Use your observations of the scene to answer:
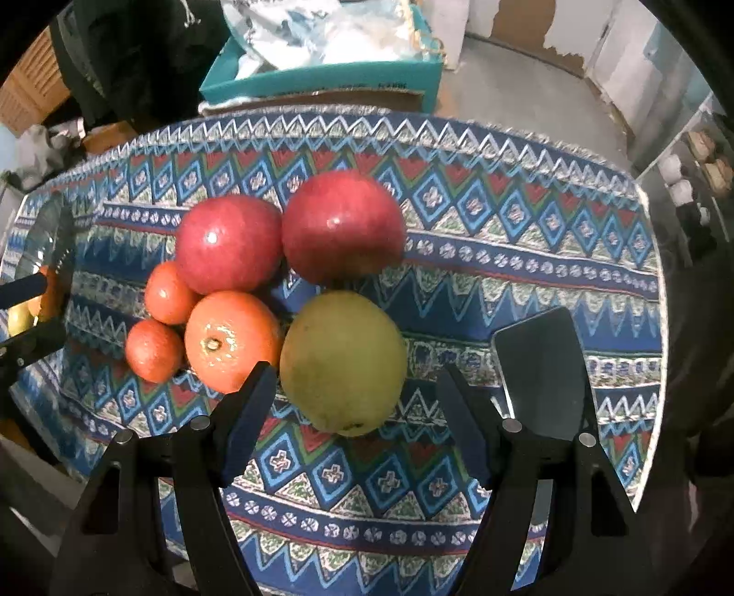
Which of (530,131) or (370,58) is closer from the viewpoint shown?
(370,58)

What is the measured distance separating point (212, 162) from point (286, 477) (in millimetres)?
268

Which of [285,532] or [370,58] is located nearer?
[285,532]

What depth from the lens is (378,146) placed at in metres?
0.201

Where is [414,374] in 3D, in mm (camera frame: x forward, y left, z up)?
(178, -39, -51)

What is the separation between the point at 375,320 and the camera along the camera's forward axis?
13.9 centimetres

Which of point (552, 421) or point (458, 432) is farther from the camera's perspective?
point (552, 421)

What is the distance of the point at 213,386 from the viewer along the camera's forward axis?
146 mm

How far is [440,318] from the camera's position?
0.187m

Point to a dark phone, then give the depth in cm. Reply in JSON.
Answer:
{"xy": [544, 372], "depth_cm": 15.9}

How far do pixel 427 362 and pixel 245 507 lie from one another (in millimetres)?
165

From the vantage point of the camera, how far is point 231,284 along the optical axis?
0.507 ft

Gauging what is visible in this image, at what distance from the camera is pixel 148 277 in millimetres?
200

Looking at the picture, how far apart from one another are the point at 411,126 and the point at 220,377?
22.3cm

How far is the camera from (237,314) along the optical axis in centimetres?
14.4

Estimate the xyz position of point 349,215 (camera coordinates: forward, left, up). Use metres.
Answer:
(0.136, 0.003, 0.040)

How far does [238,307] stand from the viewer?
0.146 metres

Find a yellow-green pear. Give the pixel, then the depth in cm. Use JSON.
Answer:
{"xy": [344, 362], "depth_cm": 12.6}

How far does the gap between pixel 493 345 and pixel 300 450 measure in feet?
0.478
